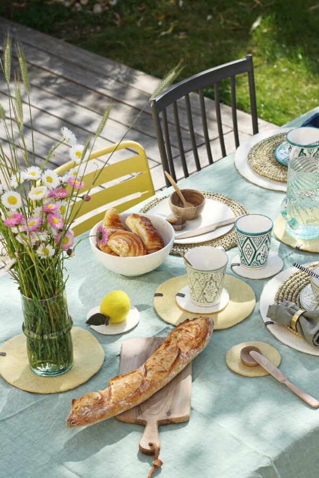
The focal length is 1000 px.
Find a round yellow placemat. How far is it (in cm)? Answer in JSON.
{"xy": [220, 317], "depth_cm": 198.1}
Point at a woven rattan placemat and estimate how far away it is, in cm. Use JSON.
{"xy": [214, 242], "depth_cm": 220.2}
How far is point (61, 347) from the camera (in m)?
1.854
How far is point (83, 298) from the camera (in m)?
2.079
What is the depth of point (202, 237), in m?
2.218
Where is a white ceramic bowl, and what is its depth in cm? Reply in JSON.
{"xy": [140, 260], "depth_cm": 206.8}
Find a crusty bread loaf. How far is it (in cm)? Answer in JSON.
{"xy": [144, 375], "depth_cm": 181.1}
